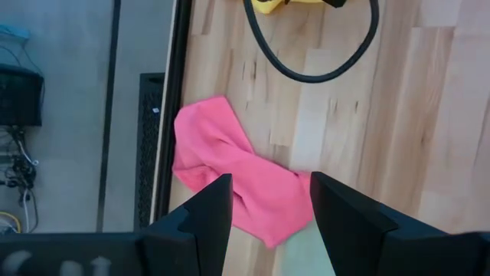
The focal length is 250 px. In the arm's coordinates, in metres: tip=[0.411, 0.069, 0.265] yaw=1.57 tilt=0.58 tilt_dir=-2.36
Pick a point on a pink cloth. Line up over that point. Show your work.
Pink cloth: at (272, 209)
Spot straight below the gripper: (335, 162)
Offset right in the image ≈ -0.091 m
Offset up in the image ≈ -0.073 m
Image right, in the arm's axes = (cos(yaw), sin(yaw)) = (cos(1.57), sin(1.57)) = (0.001, 1.000)
Image up, in the arm's axes = (-sin(yaw), cos(yaw)) = (-1.000, 0.001)
Move = offset right × image right + offset up × image up = -0.091 × (0.001, 1.000) + (-0.073) × (-1.000, 0.001) = (0.073, -0.091) m
Target = tip + move = (0.411, 0.069) + (0.073, -0.091) = (0.484, -0.022) m
Length of the move = √(0.073² + (-0.091)²) = 0.117 m
Lined up before moving (within 0.02 m)? 0.117 ≥ 0.02, so no
